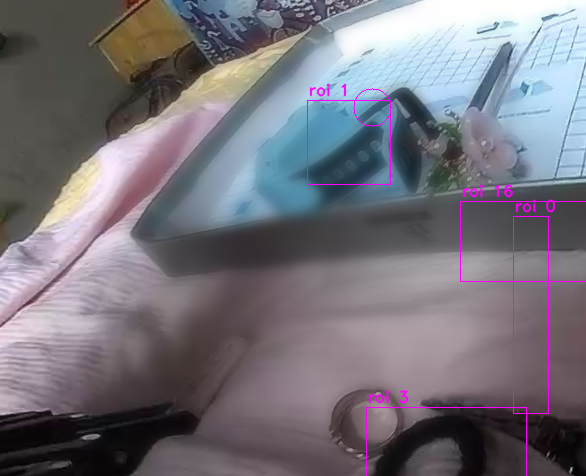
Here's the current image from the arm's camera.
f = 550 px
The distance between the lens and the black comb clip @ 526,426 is 113 mm.
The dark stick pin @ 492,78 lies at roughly 261 mm from the camera.
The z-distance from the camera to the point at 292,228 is 213 mm.
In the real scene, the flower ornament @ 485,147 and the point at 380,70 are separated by 196 mm, point to point.
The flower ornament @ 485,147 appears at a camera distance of 174 mm.
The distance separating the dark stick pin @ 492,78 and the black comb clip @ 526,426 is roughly 200 mm.
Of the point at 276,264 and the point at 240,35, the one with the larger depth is the point at 240,35.
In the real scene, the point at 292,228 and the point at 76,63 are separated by 2505 mm, point to point.
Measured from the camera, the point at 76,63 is 2340 mm away.
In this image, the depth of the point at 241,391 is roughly 188 mm.
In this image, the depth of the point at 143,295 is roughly 303 mm.
